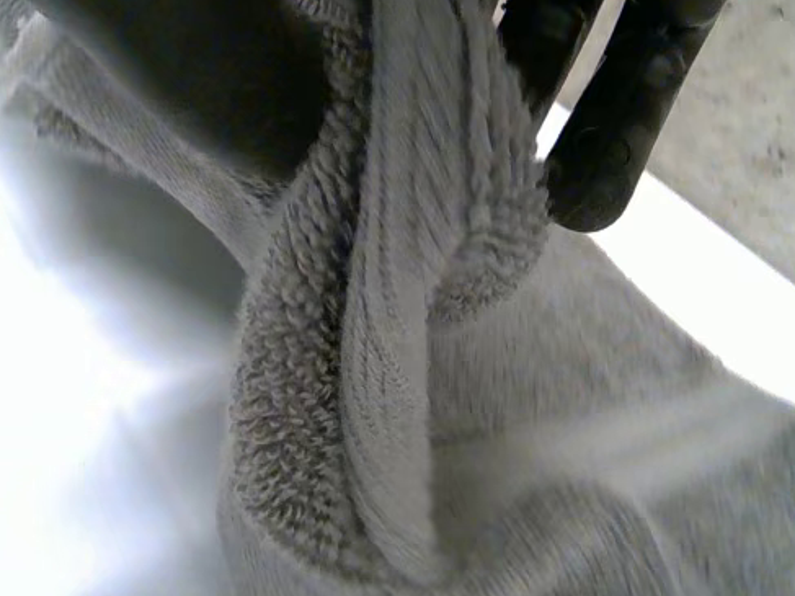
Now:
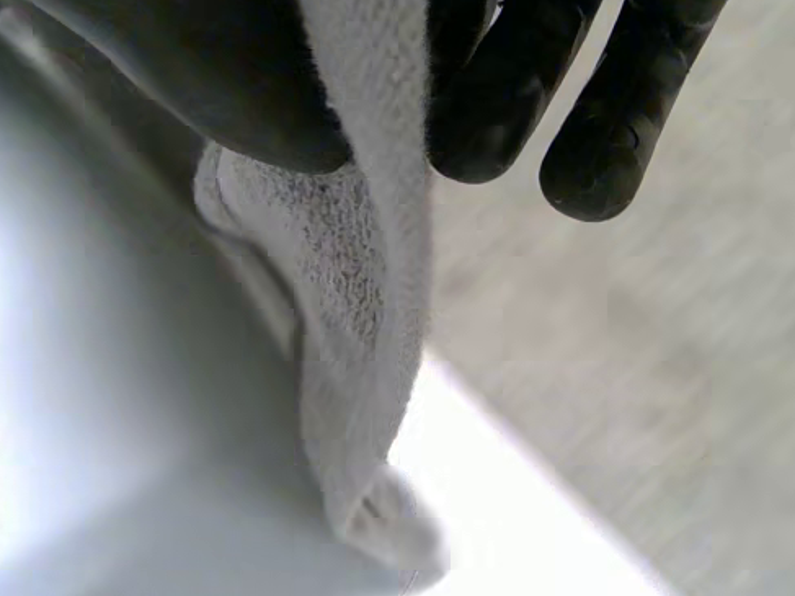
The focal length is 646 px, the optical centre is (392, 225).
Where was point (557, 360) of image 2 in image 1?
out of view
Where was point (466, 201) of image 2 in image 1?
[784, 65]
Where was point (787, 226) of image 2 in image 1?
out of view
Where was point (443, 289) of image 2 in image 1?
[759, 167]
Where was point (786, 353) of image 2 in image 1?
out of view
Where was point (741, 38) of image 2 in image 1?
out of view
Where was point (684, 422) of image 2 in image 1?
out of view
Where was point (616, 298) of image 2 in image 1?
out of view
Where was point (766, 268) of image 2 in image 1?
out of view
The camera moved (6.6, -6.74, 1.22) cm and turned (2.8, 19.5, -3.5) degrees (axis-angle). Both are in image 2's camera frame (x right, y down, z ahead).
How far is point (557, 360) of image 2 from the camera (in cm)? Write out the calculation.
Same point in image 1: out of view, so can't triangulate
Estimated depth ≈ 57.1 cm
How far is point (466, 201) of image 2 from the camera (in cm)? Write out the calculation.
Same point in image 1: (784, 65)
Lens distortion: small
Corrected for the turn = (784, 65) rotated by (-2.8, -19.5, 3.5) degrees = (531, 131)
Shift in y = 131 - 201 = -70 px
Pixels from centre = 131 - 225 = -94 px
Depth = (focal length * move down - pixels from centre * move ahead) / shift = (646 * (-6.74) - (-94) * 1.22) / (-70) = (-4354.04 - (-114.68)) / (-70) = -4239.36 / (-70) = 60.6 cm
